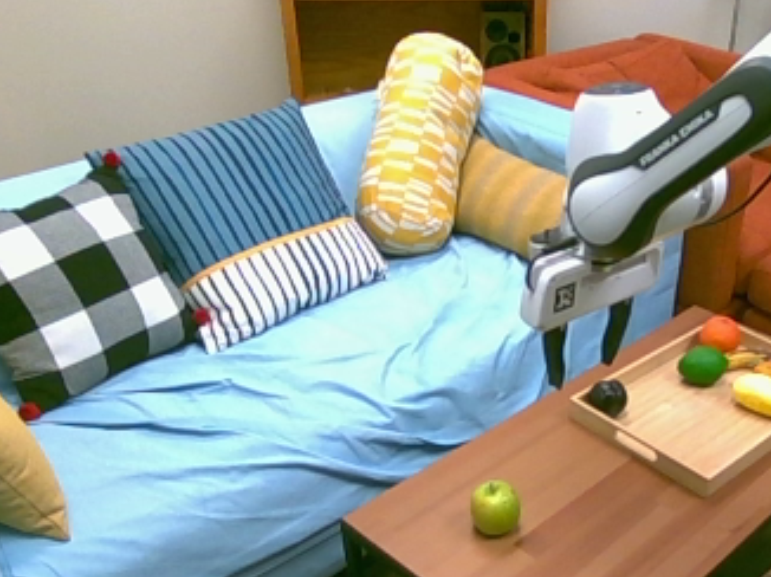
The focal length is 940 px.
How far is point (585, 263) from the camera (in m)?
1.055
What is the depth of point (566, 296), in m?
1.059
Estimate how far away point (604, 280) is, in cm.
109.2
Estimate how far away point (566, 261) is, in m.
1.041
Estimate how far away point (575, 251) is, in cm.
104.5
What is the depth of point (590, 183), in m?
0.890
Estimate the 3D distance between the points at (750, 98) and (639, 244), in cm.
17.5
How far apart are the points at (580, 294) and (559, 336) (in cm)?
5.7
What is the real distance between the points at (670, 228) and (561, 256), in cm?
15.6
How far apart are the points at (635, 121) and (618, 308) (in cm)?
25.5
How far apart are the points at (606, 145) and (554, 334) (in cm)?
22.7
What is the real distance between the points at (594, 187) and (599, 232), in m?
0.042
